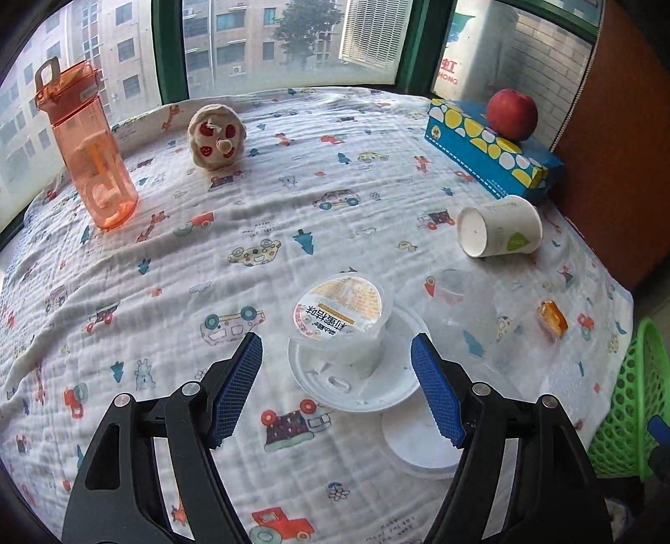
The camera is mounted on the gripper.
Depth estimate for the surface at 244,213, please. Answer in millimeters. 252
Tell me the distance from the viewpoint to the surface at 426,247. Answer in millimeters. 255
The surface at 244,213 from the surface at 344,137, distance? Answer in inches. 9.0
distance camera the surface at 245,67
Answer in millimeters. 386
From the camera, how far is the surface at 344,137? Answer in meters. 0.378
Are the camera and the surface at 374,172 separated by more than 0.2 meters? yes
